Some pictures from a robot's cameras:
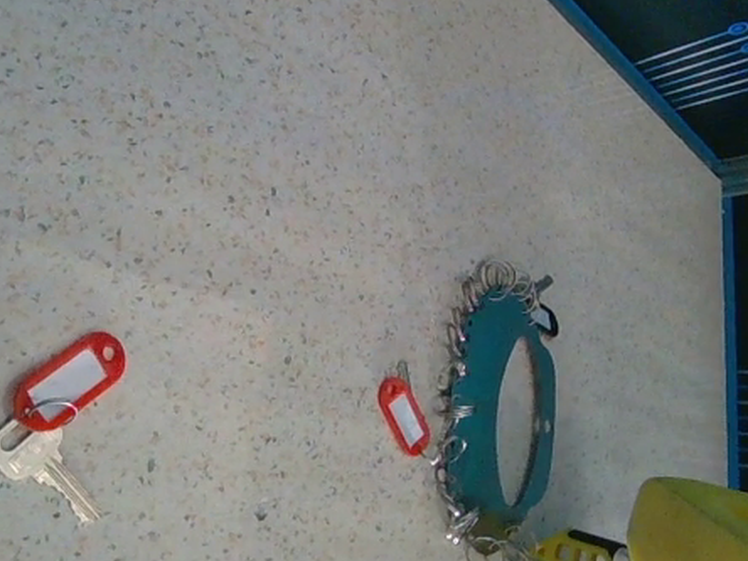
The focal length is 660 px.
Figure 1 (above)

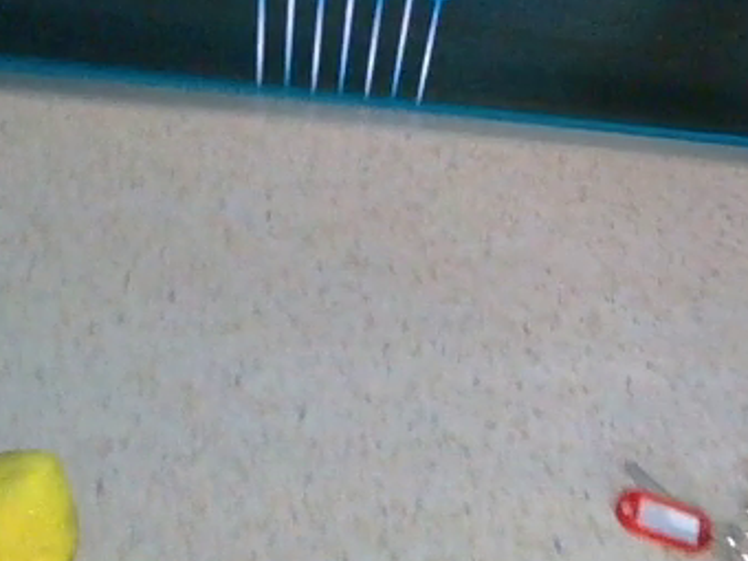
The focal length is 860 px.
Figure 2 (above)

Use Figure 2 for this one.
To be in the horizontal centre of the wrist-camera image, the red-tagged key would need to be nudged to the left.
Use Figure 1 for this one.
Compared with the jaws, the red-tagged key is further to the left in the image.
